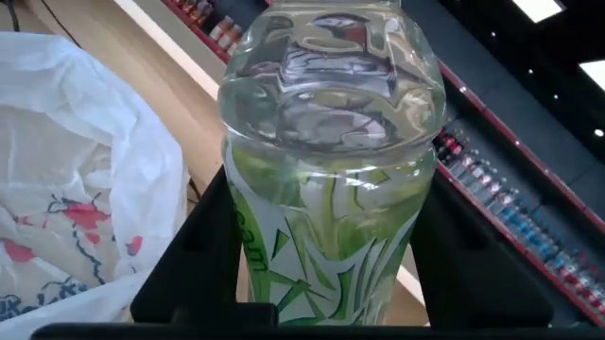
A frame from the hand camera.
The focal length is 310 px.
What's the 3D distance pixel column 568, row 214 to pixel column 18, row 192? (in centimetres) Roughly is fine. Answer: ~240 cm
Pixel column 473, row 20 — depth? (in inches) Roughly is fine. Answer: Pixel column 473, row 20 sits about 79 in away.
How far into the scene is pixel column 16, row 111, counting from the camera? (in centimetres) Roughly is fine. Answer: Approximately 34 cm.
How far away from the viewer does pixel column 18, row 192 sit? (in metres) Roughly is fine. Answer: Its depth is about 0.31 m.
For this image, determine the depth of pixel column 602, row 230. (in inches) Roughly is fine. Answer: It's roughly 68 in from the lens.
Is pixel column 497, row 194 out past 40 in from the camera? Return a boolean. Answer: True
